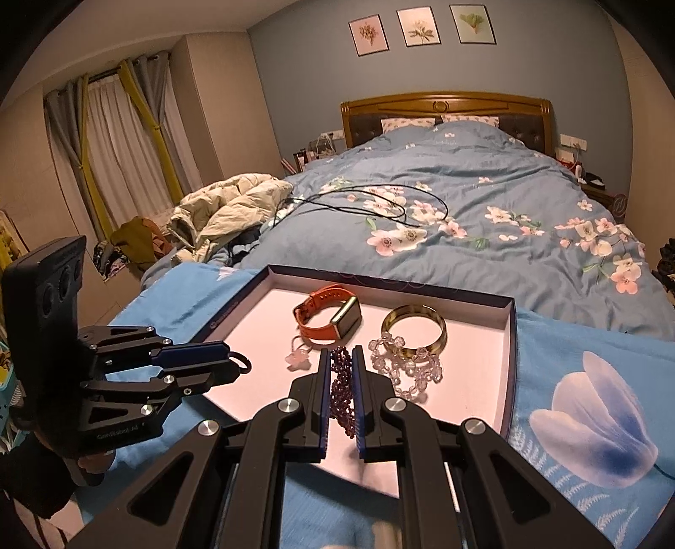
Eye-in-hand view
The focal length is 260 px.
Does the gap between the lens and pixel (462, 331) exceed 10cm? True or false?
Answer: True
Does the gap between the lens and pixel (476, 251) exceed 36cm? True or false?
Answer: True
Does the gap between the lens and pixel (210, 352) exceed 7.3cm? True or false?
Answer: True
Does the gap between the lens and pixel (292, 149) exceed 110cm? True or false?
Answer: True
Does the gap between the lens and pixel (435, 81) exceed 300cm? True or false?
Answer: False
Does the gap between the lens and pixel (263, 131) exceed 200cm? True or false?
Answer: True
